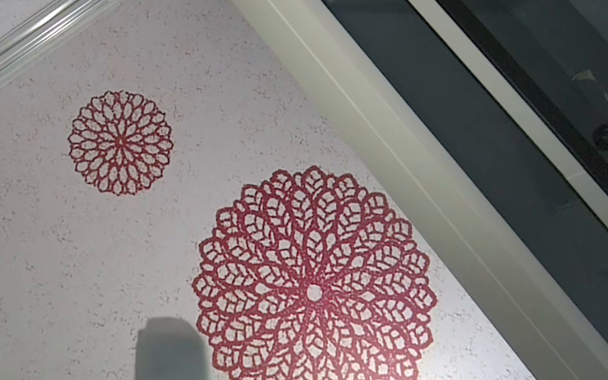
At what distance from the camera does point [341, 143] appear (cm)? -> 81.8 centimetres
At what distance from the camera does point [328, 181] appear (cm)? -> 79.5 centimetres
At what distance from the camera does point [100, 52] appear (cm)? -> 72.1 centimetres
At what distance from the camera does point [355, 360] appear (cm)? -> 73.6 centimetres
At what distance from the camera does point [264, 373] appear (cm)? -> 68.6 centimetres
At what distance from the camera does point [253, 165] appear (cm)? -> 76.0 centimetres
